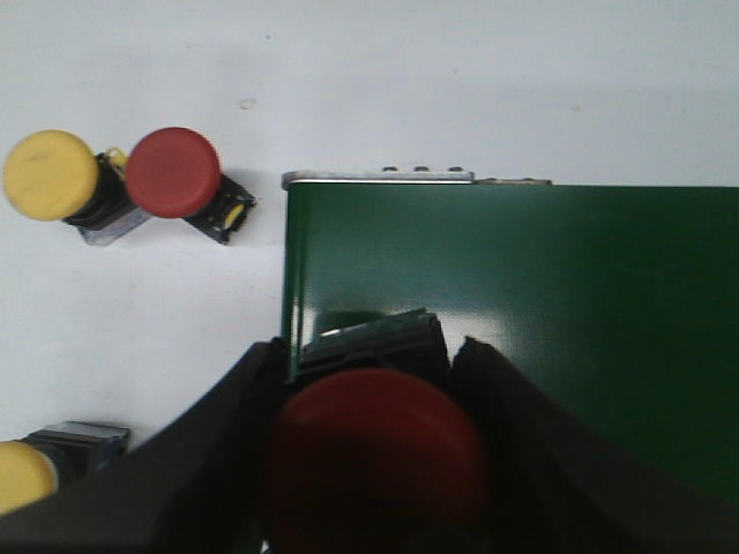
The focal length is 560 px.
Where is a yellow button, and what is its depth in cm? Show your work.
Pixel: (50, 176)
Endpoints: (17, 208), (82, 143)
Size in the image = sqrt((82 - 17)^2 + (208 - 143)^2) = 92 px
Actual size: about 3.7 cm
Distance from the camera = focal length * actual size / size in the image = 560 * 3.7 / 92 = 22.5 cm
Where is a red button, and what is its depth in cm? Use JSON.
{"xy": [375, 463], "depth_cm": 9.2}
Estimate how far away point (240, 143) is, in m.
0.309
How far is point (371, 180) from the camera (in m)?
0.235
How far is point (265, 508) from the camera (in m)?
0.096
